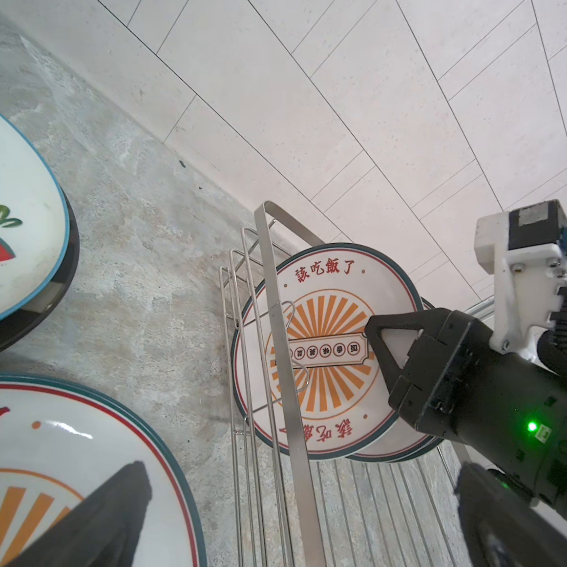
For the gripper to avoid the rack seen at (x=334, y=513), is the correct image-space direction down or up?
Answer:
up
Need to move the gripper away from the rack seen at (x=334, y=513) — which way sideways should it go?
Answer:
left
